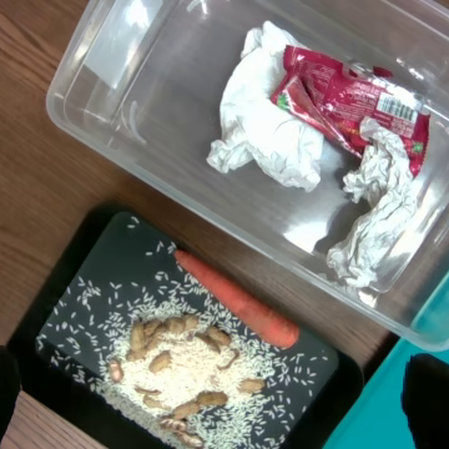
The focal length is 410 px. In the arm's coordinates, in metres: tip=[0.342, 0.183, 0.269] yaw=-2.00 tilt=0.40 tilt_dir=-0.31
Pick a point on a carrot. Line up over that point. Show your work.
Carrot: at (278, 331)
Going straight down, the gripper lands at: (226, 246)
Offset right in the image ≈ 0.045 m
Offset up in the image ≈ -0.069 m
Image right, in the arm's axes = (cos(yaw), sin(yaw)) = (cos(-2.00), sin(-2.00)) = (-0.416, -0.909)
Image up, in the arm's axes = (-sin(yaw), cos(yaw)) = (0.909, -0.416)
Move = offset right * image right + offset up * image up = 0.045 * (-0.416, -0.909) + (-0.069) * (0.909, -0.416) = (-0.081, -0.012) m
Target = tip + move = (0.342, 0.183) + (-0.081, -0.012) = (0.261, 0.171) m
Distance to move = sqrt((-0.081)^2 + (-0.012)^2) = 0.082 m
Lined up before moving (within 0.02 m)? 0.082 >= 0.02, so no
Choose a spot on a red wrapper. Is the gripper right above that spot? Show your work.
Red wrapper: at (331, 94)
Going straight down, the gripper lands at: (226, 246)
Offset right in the image ≈ 0.079 m
Offset up in the image ≈ 0.123 m
Image right, in the arm's axes = (cos(yaw), sin(yaw)) = (cos(-2.00), sin(-2.00)) = (-0.416, -0.909)
Image up, in the arm's axes = (-sin(yaw), cos(yaw)) = (0.909, -0.416)
Move = offset right * image right + offset up * image up = 0.079 * (-0.416, -0.909) + 0.123 * (0.909, -0.416) = (0.079, -0.123) m
Target = tip + move = (0.342, 0.183) + (0.079, -0.123) = (0.421, 0.060) m
Distance to move = sqrt(0.079^2 + (-0.123)^2) = 0.146 m
Lined up (within 0.02 m)? 0.146 >= 0.02, so no
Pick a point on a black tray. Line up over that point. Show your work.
Black tray: at (117, 253)
Going straight down, the gripper lands at: (226, 246)
Offset right in the image ≈ -0.101 m
Offset up in the image ≈ -0.008 m
Image right, in the arm's axes = (cos(yaw), sin(yaw)) = (cos(-2.00), sin(-2.00)) = (-0.416, -0.909)
Image up, in the arm's axes = (-sin(yaw), cos(yaw)) = (0.909, -0.416)
Move = offset right * image right + offset up * image up = -0.101 * (-0.416, -0.909) + (-0.008) * (0.909, -0.416) = (0.035, 0.095) m
Target = tip + move = (0.342, 0.183) + (0.035, 0.095) = (0.377, 0.278) m
Distance to move = sqrt(0.035^2 + 0.095^2) = 0.101 m
Lined up before moving (within 0.02 m)? 0.101 >= 0.02, so no
